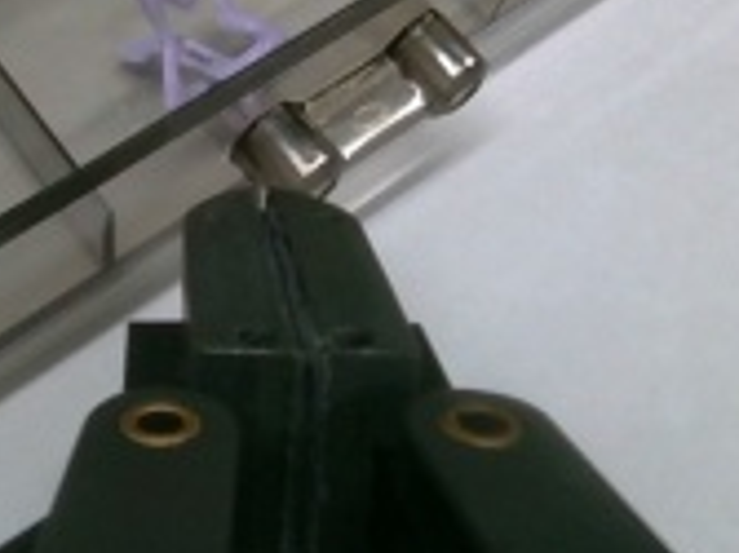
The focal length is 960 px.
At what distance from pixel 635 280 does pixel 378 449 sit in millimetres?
76

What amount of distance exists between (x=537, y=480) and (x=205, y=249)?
0.036m

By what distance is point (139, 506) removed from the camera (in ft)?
0.195

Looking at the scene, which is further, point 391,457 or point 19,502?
point 19,502

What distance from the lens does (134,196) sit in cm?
10.8

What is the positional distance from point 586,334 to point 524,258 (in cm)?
1.3

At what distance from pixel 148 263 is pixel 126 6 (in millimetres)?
44

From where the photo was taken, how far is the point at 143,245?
128 mm

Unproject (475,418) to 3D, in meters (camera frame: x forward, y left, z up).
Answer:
(0.074, -0.007, -0.010)

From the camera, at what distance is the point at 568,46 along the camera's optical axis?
0.519ft

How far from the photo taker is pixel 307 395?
0.244ft

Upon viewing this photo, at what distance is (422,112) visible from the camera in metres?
0.129

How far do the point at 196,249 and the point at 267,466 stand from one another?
0.022m

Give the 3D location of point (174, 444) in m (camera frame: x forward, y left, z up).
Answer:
(0.066, 0.013, -0.012)

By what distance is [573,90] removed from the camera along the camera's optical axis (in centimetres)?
15.5

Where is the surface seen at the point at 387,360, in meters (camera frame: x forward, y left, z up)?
(0.075, -0.001, -0.006)

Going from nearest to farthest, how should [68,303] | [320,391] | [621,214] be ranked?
[320,391] < [68,303] < [621,214]

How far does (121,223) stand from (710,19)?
10.5 centimetres

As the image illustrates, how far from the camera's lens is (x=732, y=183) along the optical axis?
0.504ft

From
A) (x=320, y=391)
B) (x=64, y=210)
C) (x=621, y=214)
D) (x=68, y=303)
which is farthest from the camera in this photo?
(x=621, y=214)

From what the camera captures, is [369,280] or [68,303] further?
[68,303]

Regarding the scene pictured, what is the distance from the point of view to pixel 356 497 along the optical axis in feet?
0.253

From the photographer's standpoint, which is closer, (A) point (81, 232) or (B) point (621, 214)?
(A) point (81, 232)
